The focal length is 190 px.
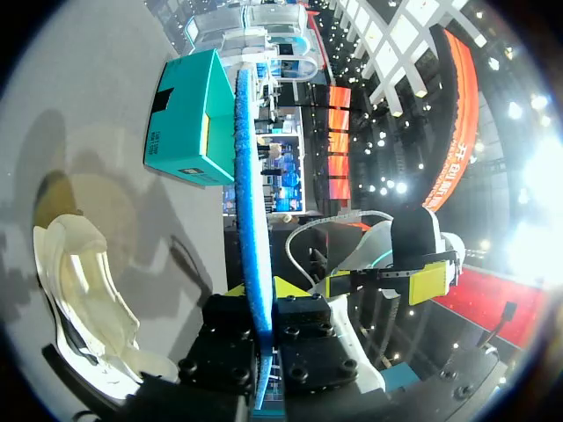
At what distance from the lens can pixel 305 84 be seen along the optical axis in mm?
6093

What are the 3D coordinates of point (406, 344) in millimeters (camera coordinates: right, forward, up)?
(4137, 3572, -4219)

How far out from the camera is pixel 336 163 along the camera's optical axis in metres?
6.544

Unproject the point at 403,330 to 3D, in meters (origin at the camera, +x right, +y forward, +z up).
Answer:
(4.015, 3.888, -3.765)

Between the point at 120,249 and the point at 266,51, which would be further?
the point at 266,51

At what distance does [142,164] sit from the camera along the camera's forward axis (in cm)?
31.2

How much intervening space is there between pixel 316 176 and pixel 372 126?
3.029m

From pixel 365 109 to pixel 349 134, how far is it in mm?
1347

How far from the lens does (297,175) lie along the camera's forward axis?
6.568m

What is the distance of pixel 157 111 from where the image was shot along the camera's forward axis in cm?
30.8

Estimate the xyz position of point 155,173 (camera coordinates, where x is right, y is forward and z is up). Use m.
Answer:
(-0.278, 0.360, 0.085)

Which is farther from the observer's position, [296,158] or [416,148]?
[296,158]

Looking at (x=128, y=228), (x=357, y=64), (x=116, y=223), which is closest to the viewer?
(x=116, y=223)

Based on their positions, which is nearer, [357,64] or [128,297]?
[128,297]

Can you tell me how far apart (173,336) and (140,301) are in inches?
6.58

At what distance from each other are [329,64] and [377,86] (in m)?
2.352

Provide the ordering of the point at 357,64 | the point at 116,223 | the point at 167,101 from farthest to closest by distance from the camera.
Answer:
1. the point at 357,64
2. the point at 167,101
3. the point at 116,223

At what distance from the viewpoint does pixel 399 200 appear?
189.99 inches

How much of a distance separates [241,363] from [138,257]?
35.9 centimetres

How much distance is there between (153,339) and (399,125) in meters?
6.750

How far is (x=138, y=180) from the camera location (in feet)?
0.987

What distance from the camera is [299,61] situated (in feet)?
14.117

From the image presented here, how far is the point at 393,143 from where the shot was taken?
4.934 m
